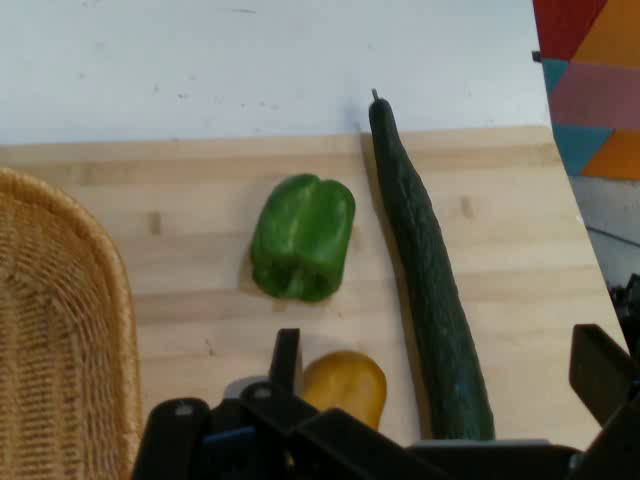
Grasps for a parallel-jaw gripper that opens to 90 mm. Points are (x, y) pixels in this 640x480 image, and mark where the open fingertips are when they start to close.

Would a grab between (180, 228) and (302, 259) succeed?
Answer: No

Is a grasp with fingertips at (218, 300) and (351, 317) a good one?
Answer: No

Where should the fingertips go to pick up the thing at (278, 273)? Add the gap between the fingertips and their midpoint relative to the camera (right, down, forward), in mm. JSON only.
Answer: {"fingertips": [[246, 228], [362, 253]], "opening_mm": 85, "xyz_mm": [-12, 1, 433]}

